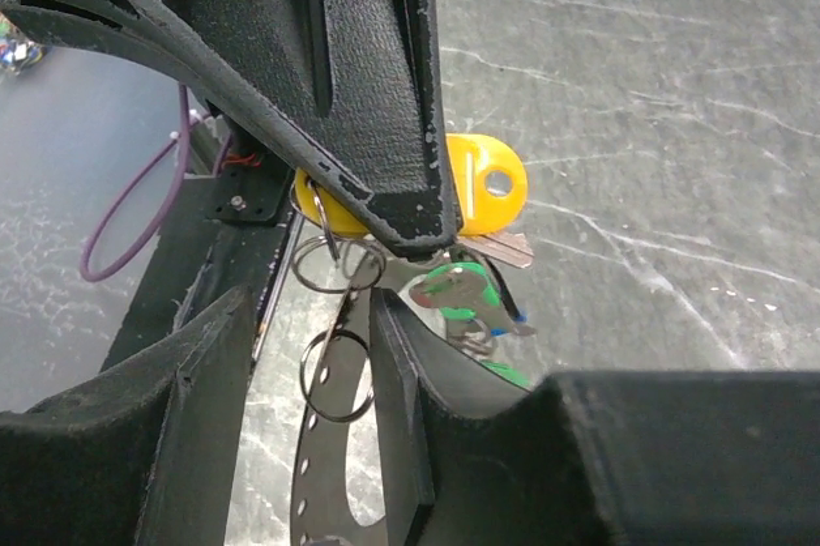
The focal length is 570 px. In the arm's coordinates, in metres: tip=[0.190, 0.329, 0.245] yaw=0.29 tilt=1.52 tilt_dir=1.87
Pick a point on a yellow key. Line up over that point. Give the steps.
Yellow key: pixel (483, 157)
Spot straight below the gripper: (429, 495)
Offset right in the picture ≈ 0.048 m
Offset up in the picture ≈ 0.010 m
Picture right, in the arm's axes = (cos(yaw), sin(yaw)) = (cos(0.29), sin(0.29)) = (0.958, 0.286)
Picture up, in the arm's axes = (-sin(yaw), cos(yaw)) = (-0.286, 0.958)
Move = offset right × picture right + offset up × picture up = 0.048 × (0.958, 0.286) + 0.010 × (-0.286, 0.958) = (0.043, 0.023) m
Target = tip + move = (0.190, 0.329) + (0.043, 0.023) = (0.233, 0.352) m
Distance to move = √(0.043² + 0.023²) = 0.049 m
Lined up already (within 0.02 m)? 0.049 ≥ 0.02, so no
